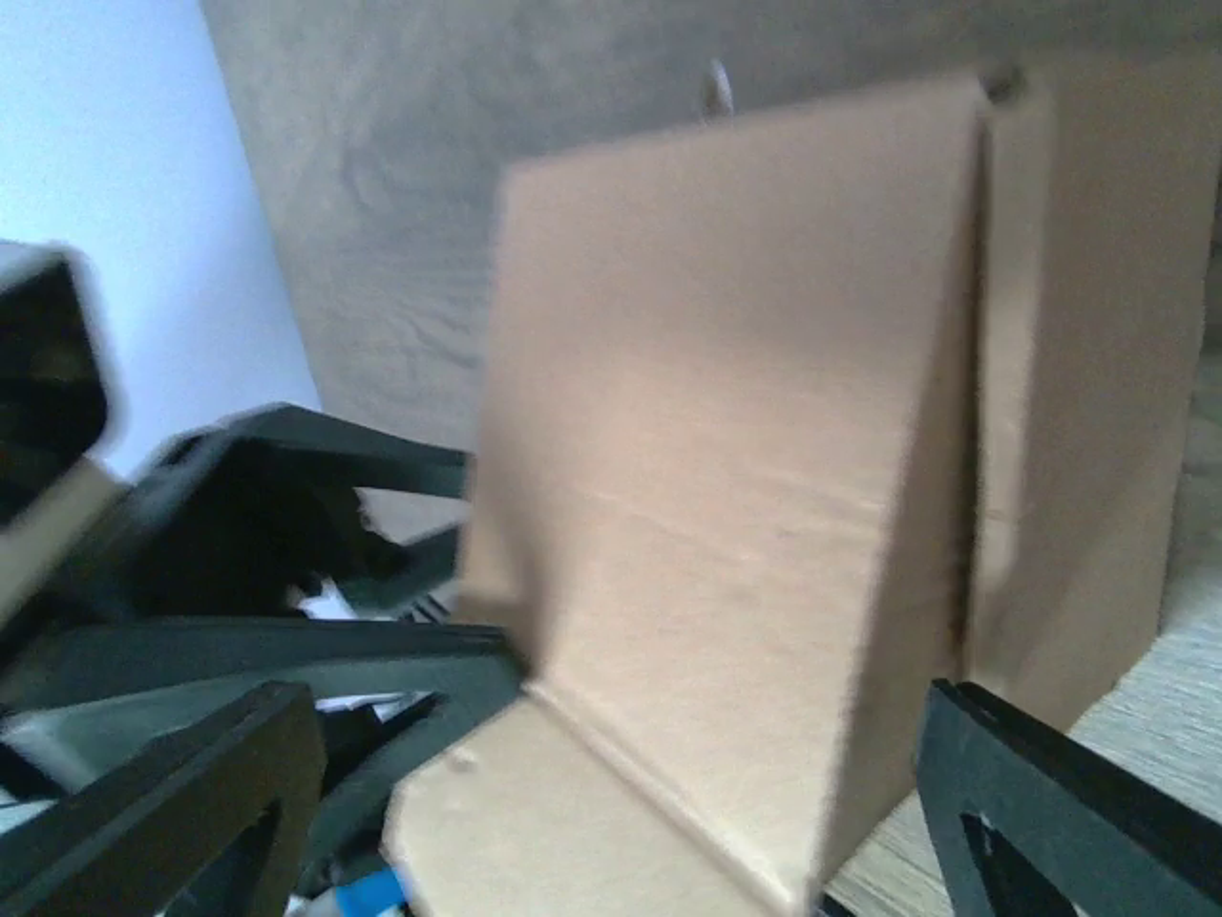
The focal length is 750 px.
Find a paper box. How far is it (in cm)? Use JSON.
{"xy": [778, 367], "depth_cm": 9.7}
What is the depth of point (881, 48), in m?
0.146
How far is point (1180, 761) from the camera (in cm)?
14.5
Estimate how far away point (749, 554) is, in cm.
10.2
